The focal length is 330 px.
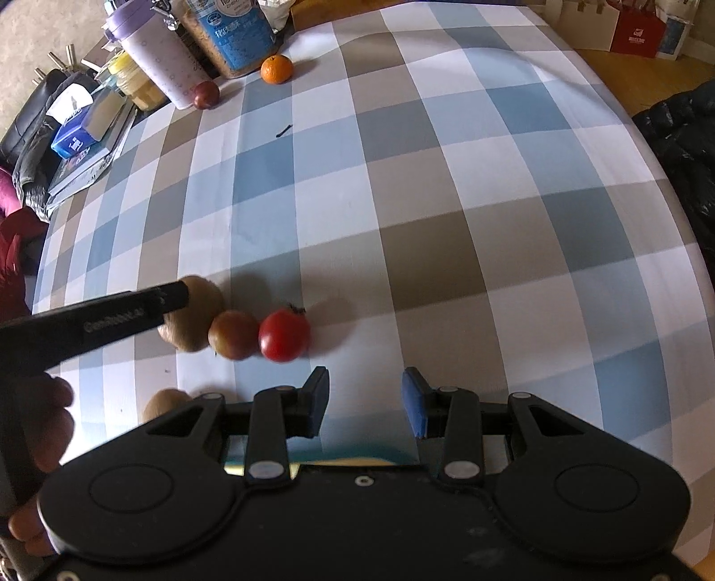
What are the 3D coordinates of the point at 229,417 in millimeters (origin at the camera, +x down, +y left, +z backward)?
(35, 39, -85)

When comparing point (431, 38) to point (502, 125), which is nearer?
point (502, 125)

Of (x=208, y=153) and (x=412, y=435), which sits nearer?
(x=412, y=435)

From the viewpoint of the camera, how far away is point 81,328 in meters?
0.091

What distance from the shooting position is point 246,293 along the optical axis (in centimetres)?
25.8

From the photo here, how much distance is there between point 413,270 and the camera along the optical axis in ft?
0.764

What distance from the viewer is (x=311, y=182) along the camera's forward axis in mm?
275

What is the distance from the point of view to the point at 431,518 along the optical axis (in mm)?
45

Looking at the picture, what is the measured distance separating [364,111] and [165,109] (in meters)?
0.347

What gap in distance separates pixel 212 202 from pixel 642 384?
40.4cm

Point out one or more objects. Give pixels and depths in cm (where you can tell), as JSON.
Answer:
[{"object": "dark jacket", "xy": [683, 148]}, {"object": "red tomato", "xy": [284, 335], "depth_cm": 20.8}, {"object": "kiwi", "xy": [196, 322], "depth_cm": 22.1}, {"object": "brownish-red fruit", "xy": [233, 335], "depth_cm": 21.6}]

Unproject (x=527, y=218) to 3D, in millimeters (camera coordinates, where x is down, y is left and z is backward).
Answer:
(-56, -121, -223)

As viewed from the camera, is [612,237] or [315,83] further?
[315,83]

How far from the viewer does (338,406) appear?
0.218 metres

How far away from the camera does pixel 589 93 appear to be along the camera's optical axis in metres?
0.239

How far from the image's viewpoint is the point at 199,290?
0.745ft

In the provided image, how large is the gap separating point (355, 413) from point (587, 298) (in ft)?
0.595

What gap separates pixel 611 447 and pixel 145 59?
51.7 cm
